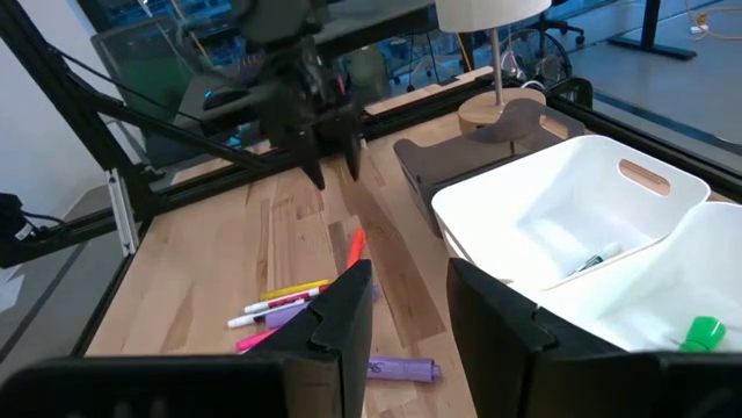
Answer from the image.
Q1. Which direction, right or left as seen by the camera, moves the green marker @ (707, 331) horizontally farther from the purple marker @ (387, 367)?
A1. Right.

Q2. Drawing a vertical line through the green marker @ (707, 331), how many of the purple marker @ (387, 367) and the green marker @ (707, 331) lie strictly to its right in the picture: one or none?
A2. None.

